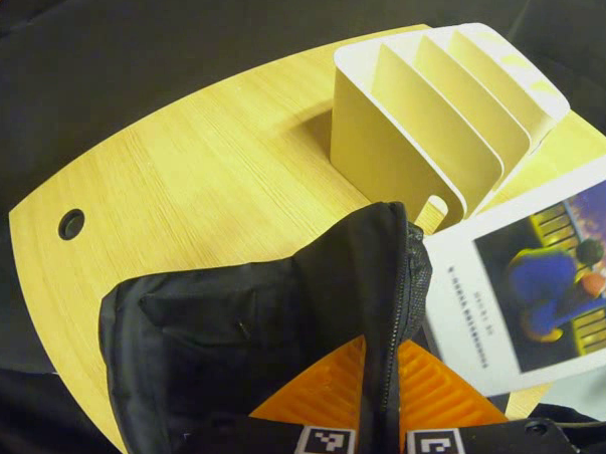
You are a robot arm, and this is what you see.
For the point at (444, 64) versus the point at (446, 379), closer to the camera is the point at (446, 379).
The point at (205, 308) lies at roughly 12.5 inches from the camera.
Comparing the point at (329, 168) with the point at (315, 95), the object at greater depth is the point at (315, 95).
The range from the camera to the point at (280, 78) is 22.3 inches.
